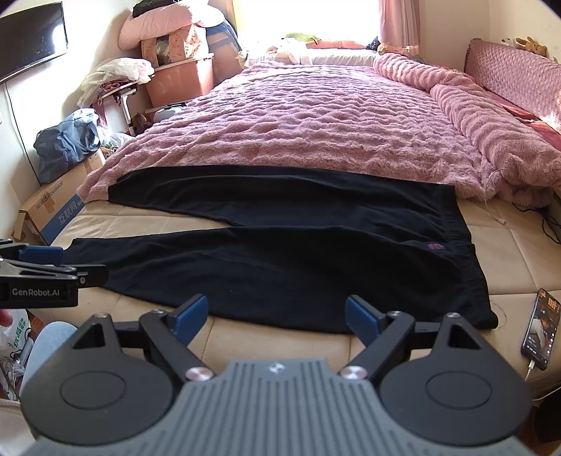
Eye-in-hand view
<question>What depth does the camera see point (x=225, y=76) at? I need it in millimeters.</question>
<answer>2035 mm</answer>
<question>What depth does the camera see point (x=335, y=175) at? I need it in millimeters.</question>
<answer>572 mm</answer>
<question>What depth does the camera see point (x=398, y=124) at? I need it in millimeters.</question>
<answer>733 mm</answer>
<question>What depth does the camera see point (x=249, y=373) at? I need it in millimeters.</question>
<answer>56 mm</answer>
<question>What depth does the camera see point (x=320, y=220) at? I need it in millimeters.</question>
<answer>496 mm</answer>
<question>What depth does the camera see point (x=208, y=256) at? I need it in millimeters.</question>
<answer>457 mm</answer>
